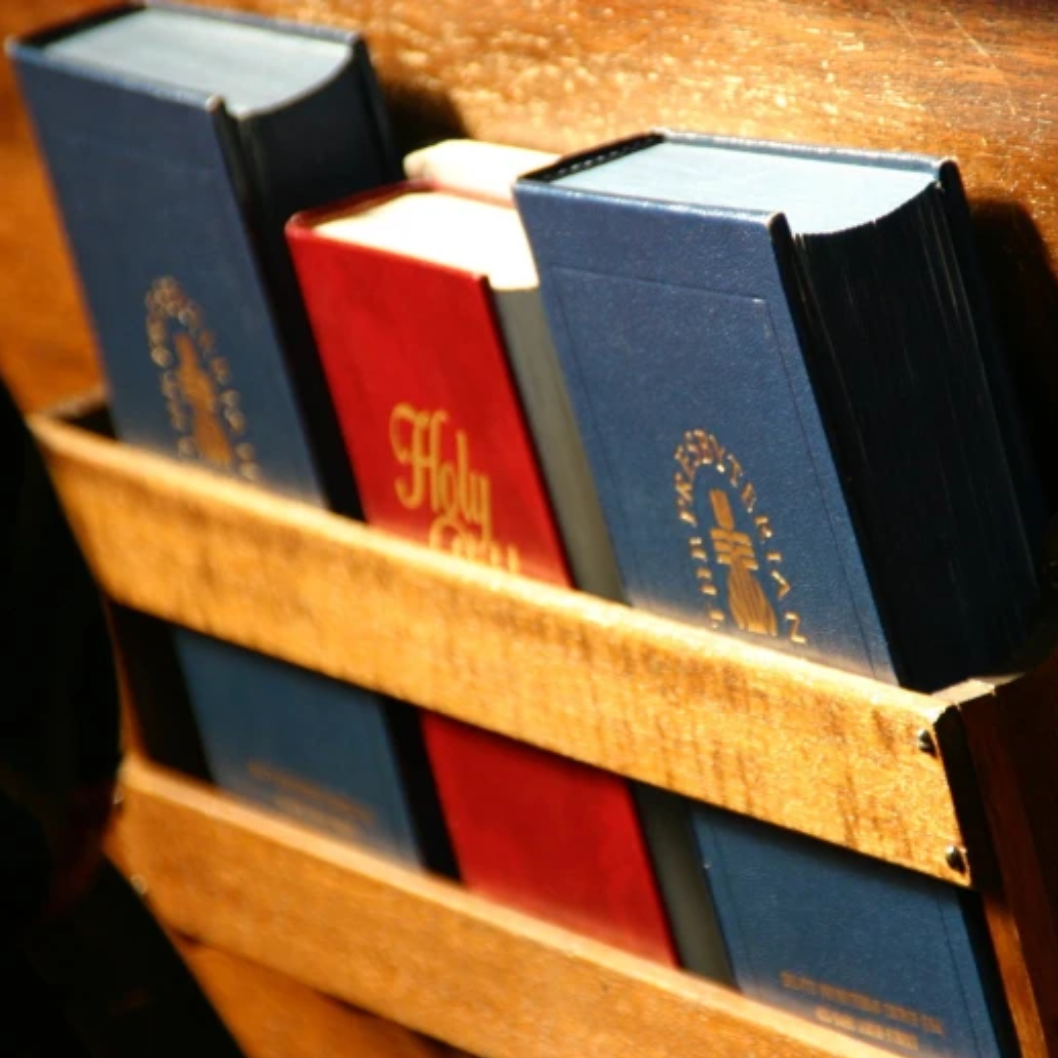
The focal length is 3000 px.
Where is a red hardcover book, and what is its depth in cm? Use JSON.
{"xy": [466, 505], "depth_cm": 75.5}
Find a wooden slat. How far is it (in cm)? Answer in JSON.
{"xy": [517, 655], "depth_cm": 73.9}
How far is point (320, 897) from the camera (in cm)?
83.8
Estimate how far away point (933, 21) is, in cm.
69.4
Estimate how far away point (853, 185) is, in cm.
67.2
